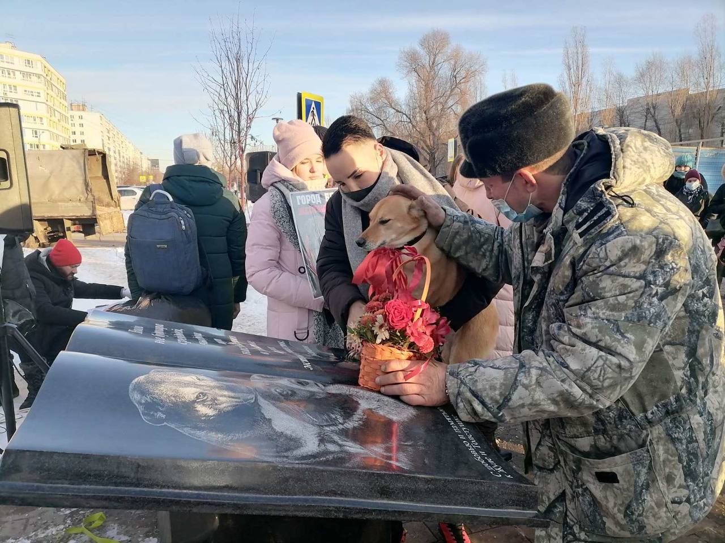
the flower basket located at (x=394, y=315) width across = 0.6 feet
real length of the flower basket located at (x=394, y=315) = 0.9 feet
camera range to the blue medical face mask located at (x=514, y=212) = 4.4 feet
